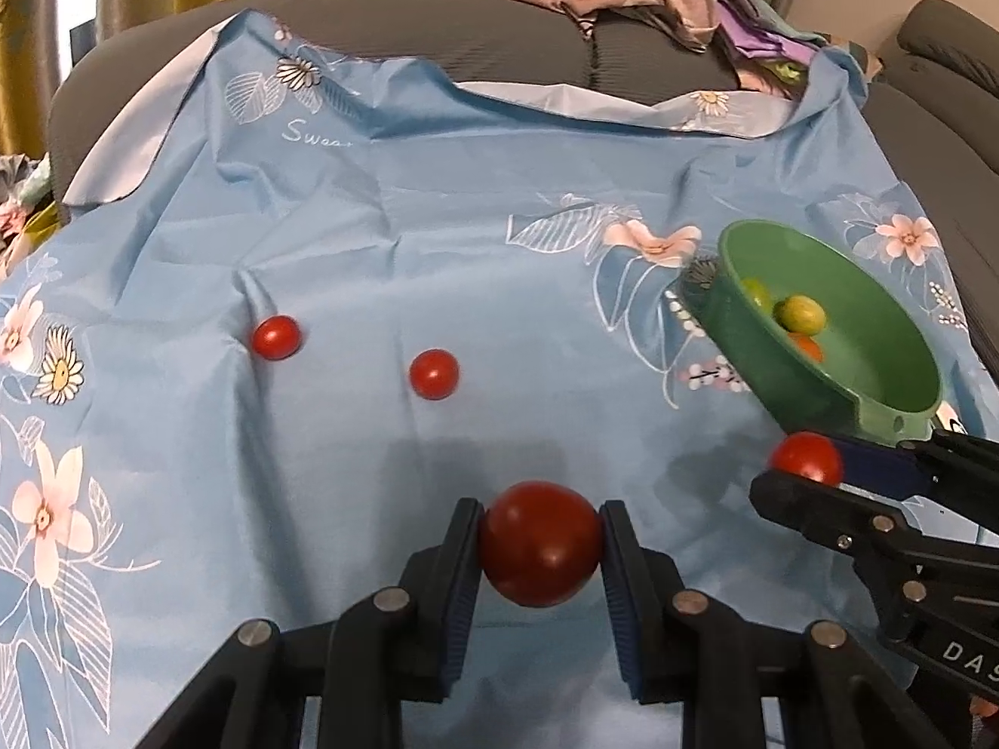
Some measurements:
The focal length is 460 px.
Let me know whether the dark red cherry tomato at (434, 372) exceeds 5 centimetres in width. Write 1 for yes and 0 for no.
0
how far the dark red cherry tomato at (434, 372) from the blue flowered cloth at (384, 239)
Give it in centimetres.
11.6
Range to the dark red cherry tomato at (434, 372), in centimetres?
24.4
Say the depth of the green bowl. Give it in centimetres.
33.0
